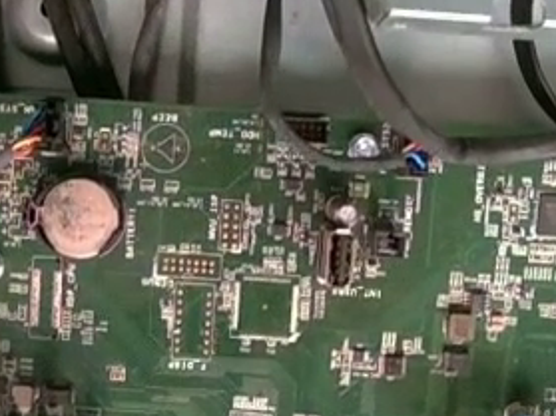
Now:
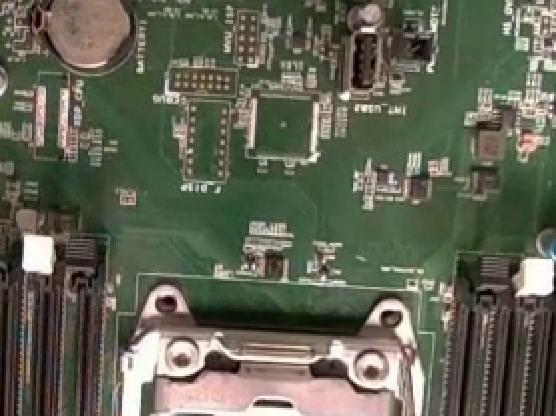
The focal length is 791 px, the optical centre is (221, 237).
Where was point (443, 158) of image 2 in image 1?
[416, 337]
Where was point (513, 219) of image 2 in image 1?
[481, 394]
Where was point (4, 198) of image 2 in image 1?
[1, 373]
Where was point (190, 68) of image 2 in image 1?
[176, 254]
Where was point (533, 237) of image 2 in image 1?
[500, 411]
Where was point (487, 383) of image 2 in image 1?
out of view
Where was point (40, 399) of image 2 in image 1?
out of view
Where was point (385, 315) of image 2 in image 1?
out of view
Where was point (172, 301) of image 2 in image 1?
out of view
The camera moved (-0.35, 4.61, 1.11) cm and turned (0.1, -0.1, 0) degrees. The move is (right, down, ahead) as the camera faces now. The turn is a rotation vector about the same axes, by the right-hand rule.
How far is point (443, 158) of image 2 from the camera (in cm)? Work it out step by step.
In image 1: (416, 337)
Lens distortion: small
Corrected for the turn = (416, 337) rotated by (-0.1, 0.1, 0) degrees = (418, 338)
Disparity in y = 338 - 158 = 180 px
Pixels from centre = 338 - 237 = 101 px
Depth = (focal length × move down - pixels from centre × move ahead) / disparity = (791 × 4.61 - 101 × 1.11) / 180 = (3646.51 - 112.11) / 180 = 3534.4 / 180 = 19.6 cm
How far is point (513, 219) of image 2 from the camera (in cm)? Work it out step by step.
In image 1: (481, 394)
Lens distortion: small
Corrected for the turn = (481, 394) rotated by (-0.1, 0.1, 0) degrees = (483, 396)
Disparity in y = 396 - 219 = 177 px
Pixels from centre = 396 - 237 = 159 px
Depth = (focal length × move down - pixels from centre × move ahead) / disparity = (791 × 4.61 - 159 × 1.11) / 177 = (3646.51 - 176.49) / 177 = 3470.02 / 177 = 19.6 cm
